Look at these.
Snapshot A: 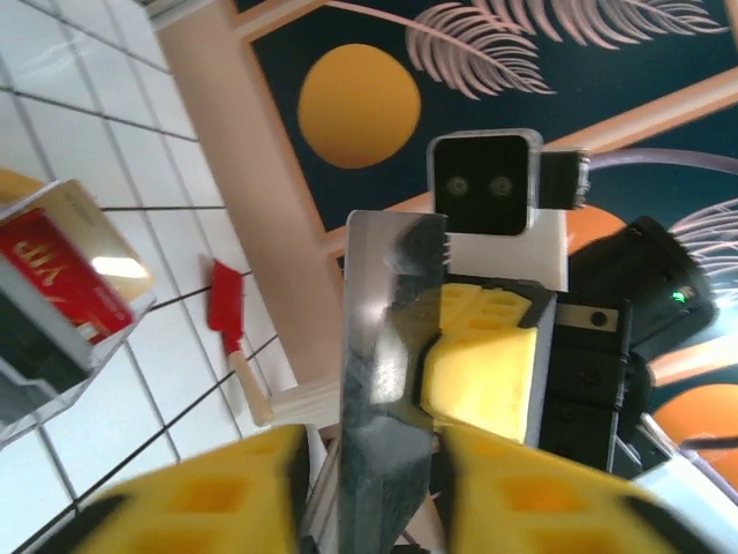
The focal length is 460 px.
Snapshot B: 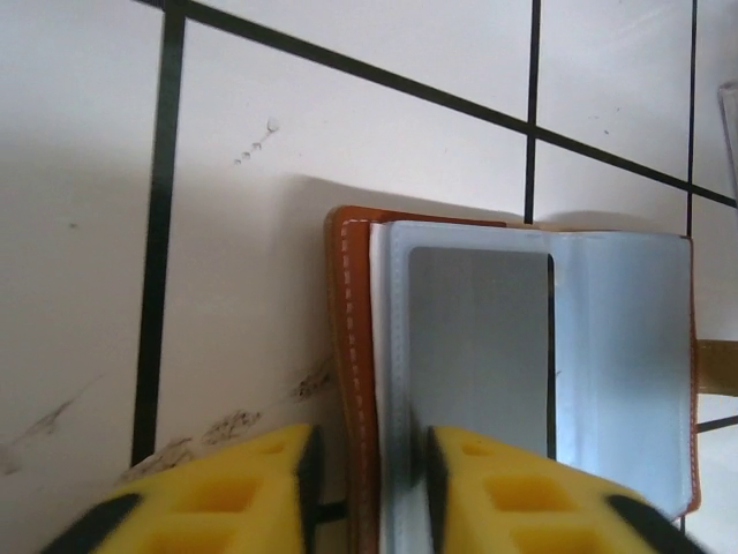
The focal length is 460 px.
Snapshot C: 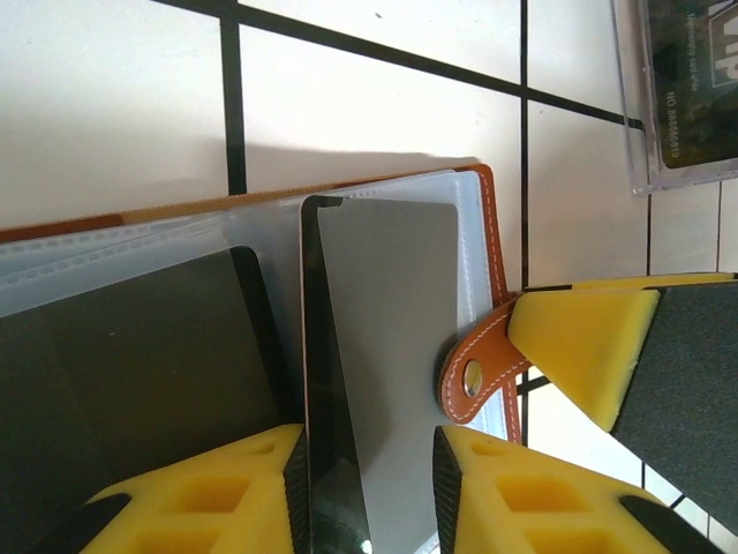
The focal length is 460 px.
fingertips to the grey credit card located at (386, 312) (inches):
1.2
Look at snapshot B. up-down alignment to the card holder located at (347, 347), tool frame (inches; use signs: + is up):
0.8
